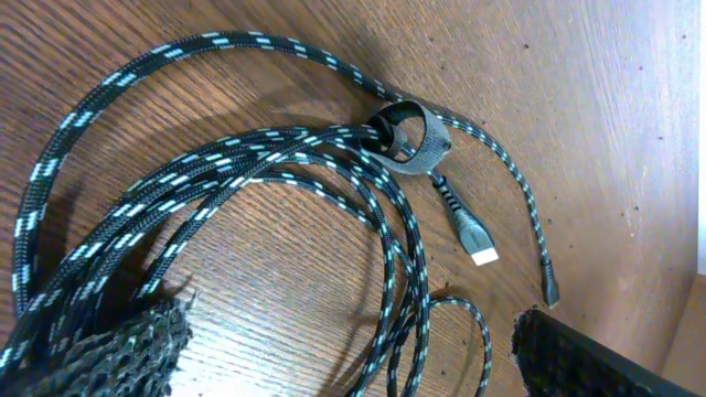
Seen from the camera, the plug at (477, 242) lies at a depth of 7 inches.
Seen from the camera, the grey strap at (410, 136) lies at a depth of 5 inches.
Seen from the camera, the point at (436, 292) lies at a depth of 7 inches.
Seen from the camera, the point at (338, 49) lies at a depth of 4 inches.
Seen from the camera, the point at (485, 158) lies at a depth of 7 inches.
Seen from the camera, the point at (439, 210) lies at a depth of 6 inches.
